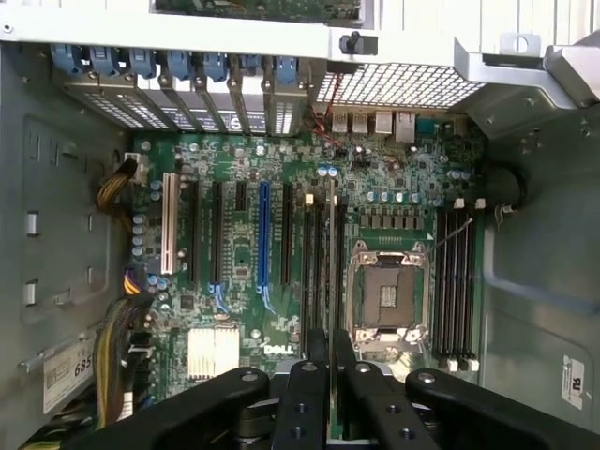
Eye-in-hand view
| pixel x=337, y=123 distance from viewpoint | 31.9 cm |
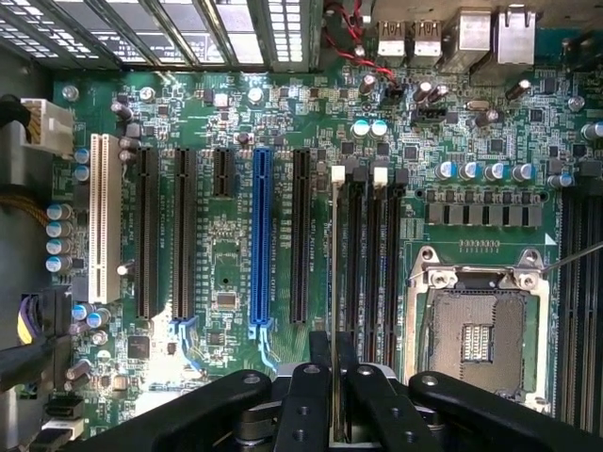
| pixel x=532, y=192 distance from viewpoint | 19.6 cm |
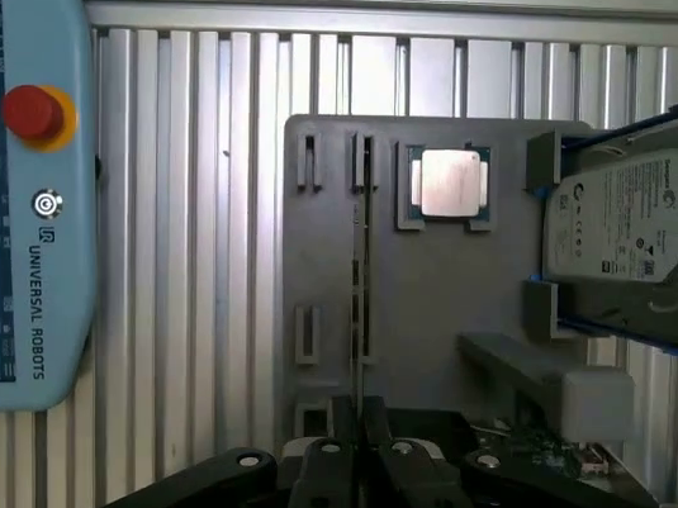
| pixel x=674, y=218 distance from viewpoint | 22.4 cm |
